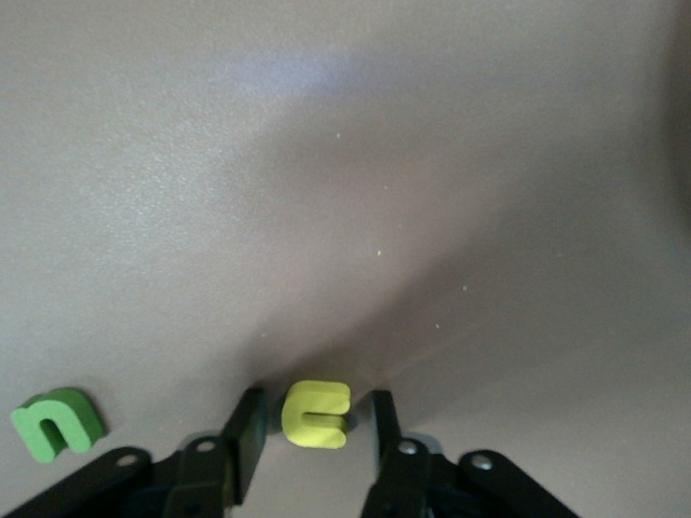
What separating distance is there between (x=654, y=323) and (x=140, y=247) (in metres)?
0.183

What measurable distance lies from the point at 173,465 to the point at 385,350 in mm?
76

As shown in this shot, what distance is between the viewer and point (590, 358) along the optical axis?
0.496ft

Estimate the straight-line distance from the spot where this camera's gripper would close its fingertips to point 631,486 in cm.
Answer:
12.7

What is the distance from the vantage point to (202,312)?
148 mm

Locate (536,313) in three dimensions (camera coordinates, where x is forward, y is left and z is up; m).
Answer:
(0.147, -0.067, -0.019)

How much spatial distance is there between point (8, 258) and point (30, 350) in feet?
0.114

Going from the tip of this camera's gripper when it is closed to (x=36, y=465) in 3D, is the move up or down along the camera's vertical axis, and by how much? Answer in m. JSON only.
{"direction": "down", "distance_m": 0.021}

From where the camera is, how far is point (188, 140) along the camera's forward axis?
134 millimetres

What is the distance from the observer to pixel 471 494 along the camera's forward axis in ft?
0.336

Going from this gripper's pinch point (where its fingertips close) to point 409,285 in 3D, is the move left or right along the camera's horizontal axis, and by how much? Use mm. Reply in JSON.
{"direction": "right", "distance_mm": 32}

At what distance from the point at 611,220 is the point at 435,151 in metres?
0.064

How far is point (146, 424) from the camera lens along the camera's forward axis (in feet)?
0.521

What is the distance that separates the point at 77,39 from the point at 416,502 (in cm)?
15.9

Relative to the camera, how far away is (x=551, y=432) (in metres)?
0.159

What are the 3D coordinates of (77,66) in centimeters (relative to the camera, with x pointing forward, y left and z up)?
(12.9, 8.4, 6.1)

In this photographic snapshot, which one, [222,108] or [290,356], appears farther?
[290,356]

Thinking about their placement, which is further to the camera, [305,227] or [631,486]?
[631,486]

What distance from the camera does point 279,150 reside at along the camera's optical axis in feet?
0.442

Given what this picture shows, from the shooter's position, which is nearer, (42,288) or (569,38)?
(569,38)

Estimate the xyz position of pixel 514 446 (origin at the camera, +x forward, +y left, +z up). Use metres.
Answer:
(0.160, -0.064, -0.072)

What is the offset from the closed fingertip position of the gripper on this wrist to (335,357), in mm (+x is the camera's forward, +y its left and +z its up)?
(-12, -6, 25)

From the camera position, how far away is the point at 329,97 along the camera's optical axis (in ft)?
0.428

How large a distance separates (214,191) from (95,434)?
10.4 centimetres

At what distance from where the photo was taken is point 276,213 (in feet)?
0.457
